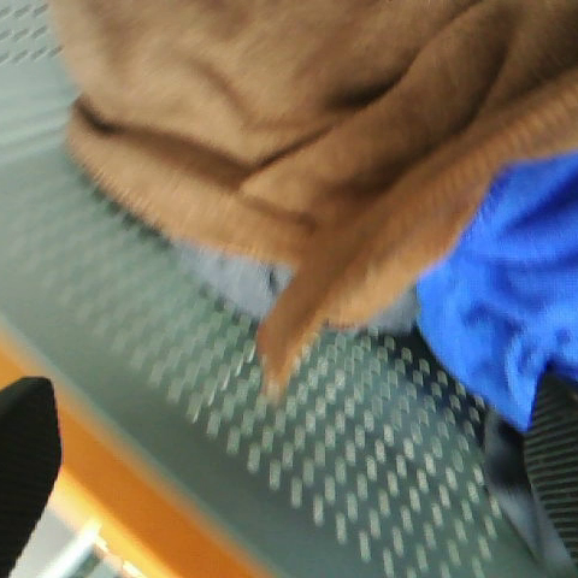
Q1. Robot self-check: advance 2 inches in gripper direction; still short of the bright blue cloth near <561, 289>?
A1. Yes.

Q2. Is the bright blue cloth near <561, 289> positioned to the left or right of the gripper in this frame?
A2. Right.

